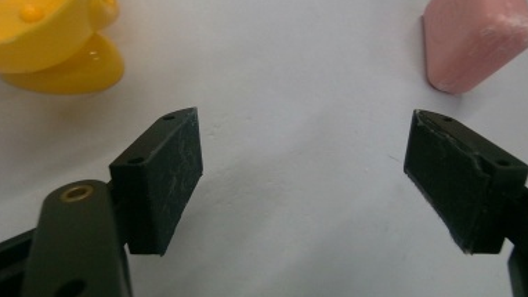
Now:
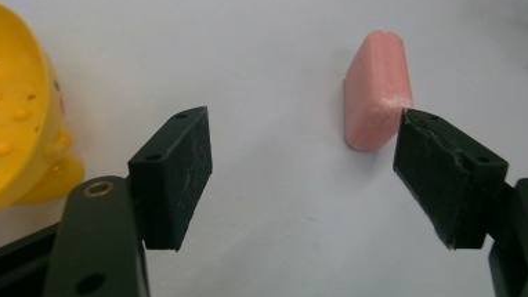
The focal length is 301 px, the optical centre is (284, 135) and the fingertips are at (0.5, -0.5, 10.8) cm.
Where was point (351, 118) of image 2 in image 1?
[439, 51]
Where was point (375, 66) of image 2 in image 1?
out of view
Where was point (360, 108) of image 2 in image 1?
[459, 34]
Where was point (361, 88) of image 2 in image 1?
[461, 12]
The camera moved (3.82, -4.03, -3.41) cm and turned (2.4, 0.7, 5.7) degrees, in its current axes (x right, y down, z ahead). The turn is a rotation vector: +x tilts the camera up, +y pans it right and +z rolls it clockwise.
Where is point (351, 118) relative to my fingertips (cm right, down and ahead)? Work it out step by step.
In image 1: (439, 51)
Lens distortion: small
With the camera's turn undone = (439, 51) rotated by (-2.4, -0.7, -5.7) degrees = (424, 50)
Disparity in x = 424 - 351 = 73 px
Pixels from centre = 424 - 284 = 140 px
Depth = (focal length * move right - pixels from centre * move ahead) / disparity = (301 * 3.82 - 140 * (-3.41)) / 73 = (1149.82 - (-477.4)) / 73 = 1627.22 / 73 = 22.3 cm
Right of the camera = (x - centre x) * depth / focal length = (351 - 284) * 22.3 / 301 = 5.0 cm
Down from the camera = (y - centre y) * depth / focal length = (118 - 135) * 22.3 / 301 = -1.3 cm
Offset = (right, down, depth) - fingertips = (5.0, -1.3, 22.3) - (0.5, -0.5, 10.8) = (4.5, -0.8, 11.5) cm
Between the fingers? no
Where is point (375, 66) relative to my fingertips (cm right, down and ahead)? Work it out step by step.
In image 1: out of view, so can't triangulate
Estimated depth: about 20.1 cm
Right of the camera = (x - centre x) * depth / focal length = (375 - 284) * 20.1 / 301 = 6.1 cm
Down from the camera = (y - centre y) * depth / focal length = (66 - 135) * 20.1 / 301 = -4.6 cm
Offset = (right, down, depth) - fingertips = (6.1, -4.6, 20.1) - (0.5, -0.5, 10.8) = (5.6, -4.1, 9.3) cm
Between the fingers? no
